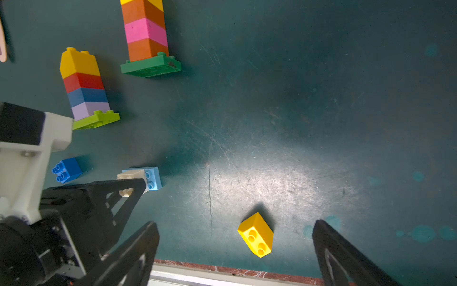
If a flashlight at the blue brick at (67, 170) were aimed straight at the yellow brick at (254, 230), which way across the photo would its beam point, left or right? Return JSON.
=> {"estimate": "right"}
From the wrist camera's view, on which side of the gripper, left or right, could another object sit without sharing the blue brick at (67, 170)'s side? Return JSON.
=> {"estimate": "right"}
